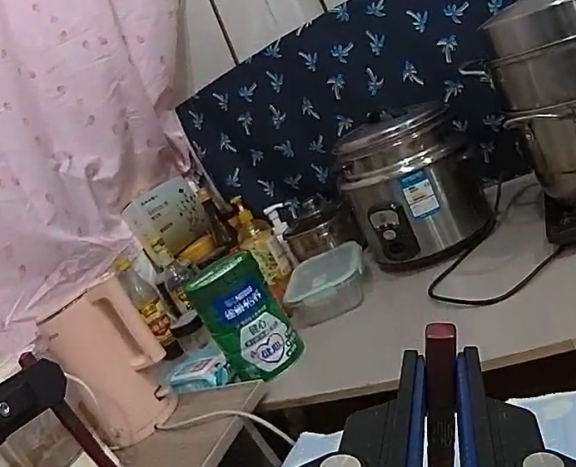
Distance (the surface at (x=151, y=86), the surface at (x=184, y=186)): 0.275 m
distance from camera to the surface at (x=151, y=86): 1.244 m
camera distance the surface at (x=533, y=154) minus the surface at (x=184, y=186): -0.650 m
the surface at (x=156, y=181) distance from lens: 1.306 m
